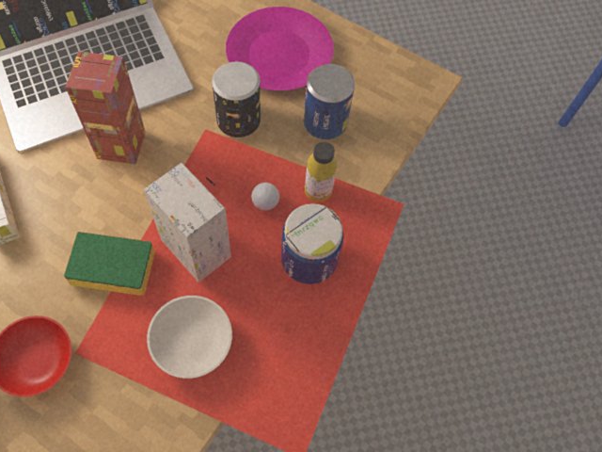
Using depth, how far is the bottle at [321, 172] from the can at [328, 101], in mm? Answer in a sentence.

The actual distance between the bottle at [321, 172] and the can at [328, 101] is close to 117mm.

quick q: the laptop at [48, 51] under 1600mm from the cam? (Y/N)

Y

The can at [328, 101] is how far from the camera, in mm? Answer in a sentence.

The can at [328, 101] is at a depth of 980mm.

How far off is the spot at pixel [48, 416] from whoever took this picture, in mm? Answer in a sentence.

The camera is separated from the spot at pixel [48, 416] by 860mm.

